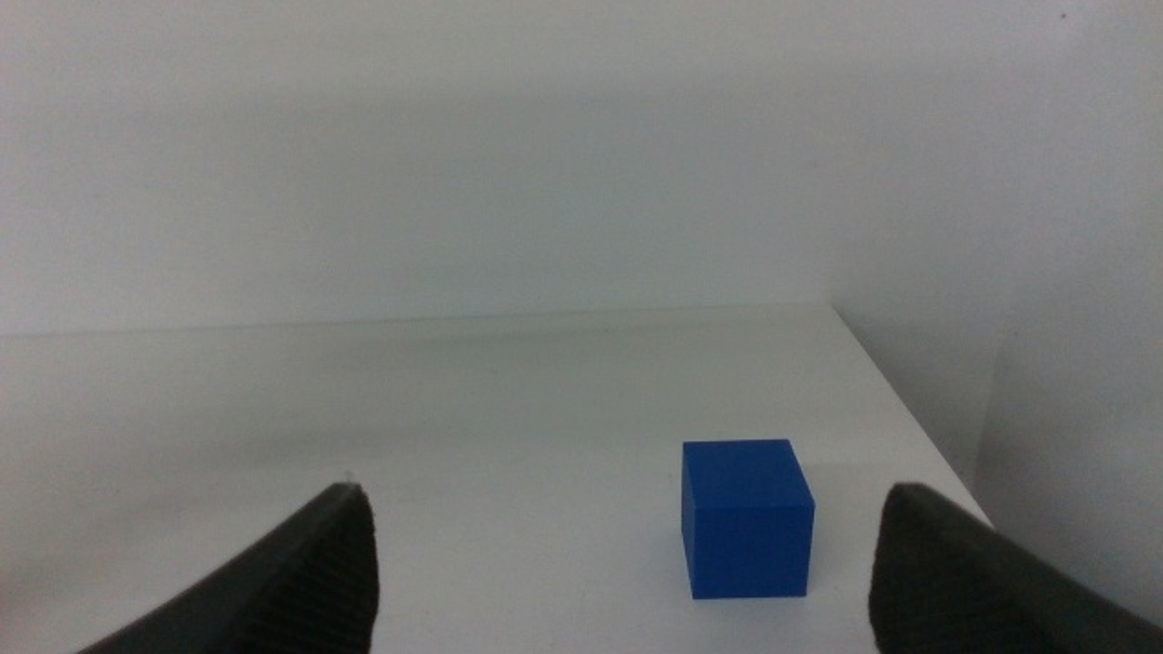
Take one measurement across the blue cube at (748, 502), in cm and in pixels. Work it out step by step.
Physical size ≈ 6.8 cm
Opposite edges: (748, 440), (748, 596)
Size in the image = 596 - 440 = 156 px
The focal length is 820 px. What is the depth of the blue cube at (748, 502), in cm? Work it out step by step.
Depth = focal length × physical size / size in the image = 820 × 6.8 / 156 = 35.7 cm
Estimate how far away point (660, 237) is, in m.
0.64
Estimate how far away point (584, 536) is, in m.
0.41
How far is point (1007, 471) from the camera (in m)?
0.67
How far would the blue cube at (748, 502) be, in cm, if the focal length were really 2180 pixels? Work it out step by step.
Depth = focal length × physical size / size in the image = 2180 × 6.8 / 156 = 95.0 cm
